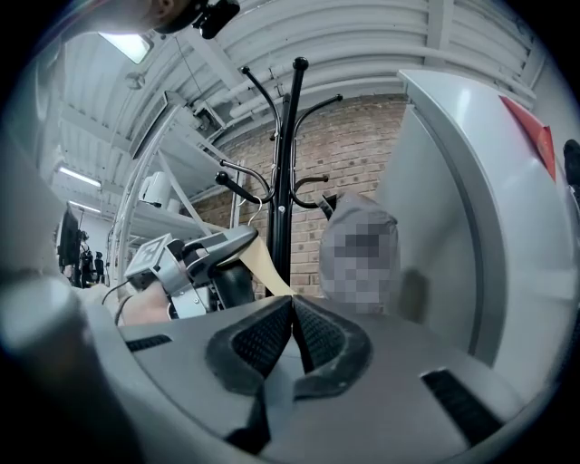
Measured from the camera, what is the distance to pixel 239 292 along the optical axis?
176mm

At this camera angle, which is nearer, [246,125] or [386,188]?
[386,188]

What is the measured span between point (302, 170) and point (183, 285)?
2.919ft

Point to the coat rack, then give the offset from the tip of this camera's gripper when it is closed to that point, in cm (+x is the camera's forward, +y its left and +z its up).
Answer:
(287, 162), offset (15.6, 0.2, 19.1)

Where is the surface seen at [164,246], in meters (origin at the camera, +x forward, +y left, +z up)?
(0.125, 0.148, -0.018)

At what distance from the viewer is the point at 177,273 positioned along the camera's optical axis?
11.0 centimetres

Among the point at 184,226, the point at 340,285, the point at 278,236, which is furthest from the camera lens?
the point at 184,226

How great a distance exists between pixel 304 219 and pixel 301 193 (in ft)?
0.563

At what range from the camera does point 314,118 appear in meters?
0.924

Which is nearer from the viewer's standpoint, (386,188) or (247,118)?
(386,188)

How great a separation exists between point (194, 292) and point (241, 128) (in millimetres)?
1711

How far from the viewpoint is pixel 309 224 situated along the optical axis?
77.3cm

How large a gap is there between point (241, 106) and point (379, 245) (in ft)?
4.646

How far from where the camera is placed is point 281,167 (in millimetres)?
269

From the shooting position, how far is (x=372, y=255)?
0.535 ft

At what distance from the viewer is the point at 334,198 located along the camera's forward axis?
9.42 inches

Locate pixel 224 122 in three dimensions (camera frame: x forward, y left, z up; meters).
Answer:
(1.048, 0.660, 1.046)

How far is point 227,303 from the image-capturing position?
0.527ft
